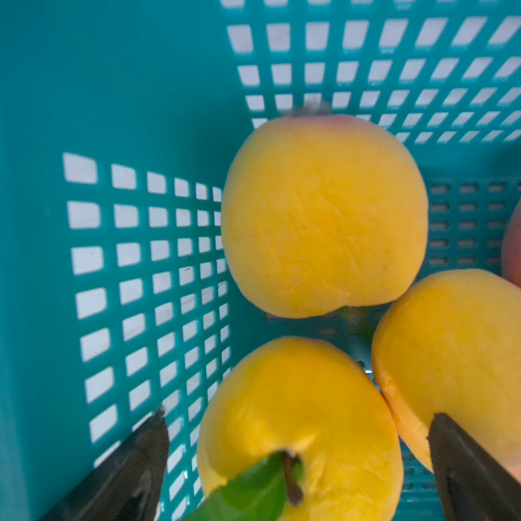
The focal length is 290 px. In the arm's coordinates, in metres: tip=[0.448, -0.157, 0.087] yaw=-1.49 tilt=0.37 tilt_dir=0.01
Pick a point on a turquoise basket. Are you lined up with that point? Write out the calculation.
Turquoise basket: pixel (93, 109)
Going straight down, the gripper lands at: (289, 426)
Gap right in the picture ≈ -0.049 m
Gap up in the picture ≈ 0.087 m
Picture right, in the arm's axes = (cos(yaw), sin(yaw)) = (cos(-1.49), sin(-1.49)) = (0.081, -0.997)
Picture up, in the arm's axes = (-sin(yaw), cos(yaw)) = (0.997, 0.081)
Move = gap right × picture right + gap up × picture up = -0.049 × (0.081, -0.997) + 0.087 × (0.997, 0.081) = (0.083, 0.056) m
Goal = tip + move = (0.448, -0.157) + (0.083, 0.056) = (0.531, -0.101) m
Distance to move = √(0.083² + 0.056²) = 0.100 m
Lined up (within 0.02 m)? 0.100 ≥ 0.02, so no
